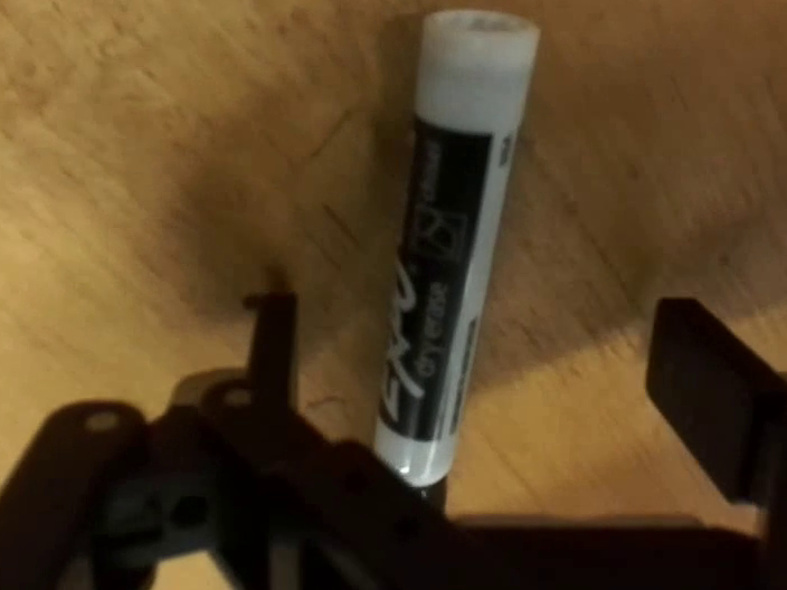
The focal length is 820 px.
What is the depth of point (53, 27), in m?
0.137
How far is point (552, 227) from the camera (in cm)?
15.8
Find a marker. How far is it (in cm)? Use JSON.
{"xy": [480, 44], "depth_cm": 12.5}
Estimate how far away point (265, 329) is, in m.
0.144
